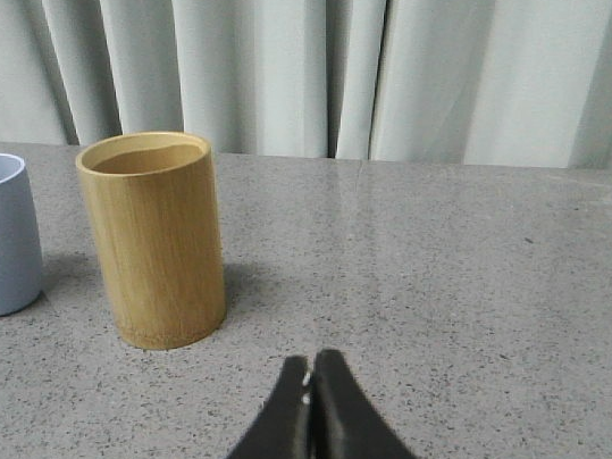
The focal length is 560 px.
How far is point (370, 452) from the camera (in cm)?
7.6
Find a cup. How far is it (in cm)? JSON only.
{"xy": [148, 182], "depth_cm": 32.1}
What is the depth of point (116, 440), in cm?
31.6
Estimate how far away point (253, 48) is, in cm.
68.1
